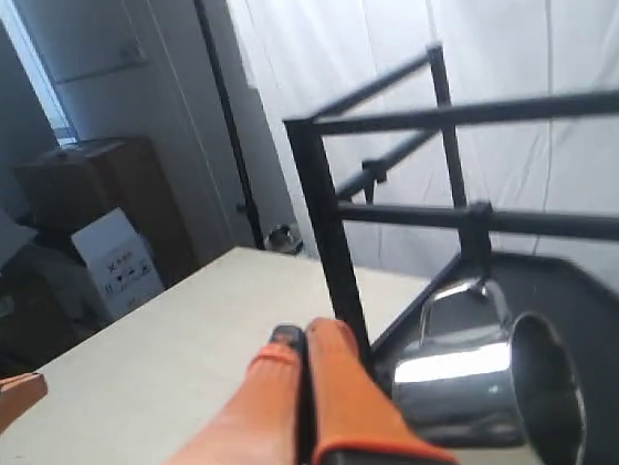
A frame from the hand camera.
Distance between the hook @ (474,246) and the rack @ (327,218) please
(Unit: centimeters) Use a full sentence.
Going straight from the hook @ (474,246) to the rack @ (327,218) covers 10.5 centimetres.
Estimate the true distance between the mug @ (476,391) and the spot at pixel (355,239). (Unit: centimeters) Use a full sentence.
Taking depth into account, the mug @ (476,391) and the spot at pixel (355,239) are 84.9 centimetres apart.
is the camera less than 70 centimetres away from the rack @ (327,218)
yes
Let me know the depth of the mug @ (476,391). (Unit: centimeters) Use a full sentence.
From the lens, the mug @ (476,391) is about 28.9 centimetres away.
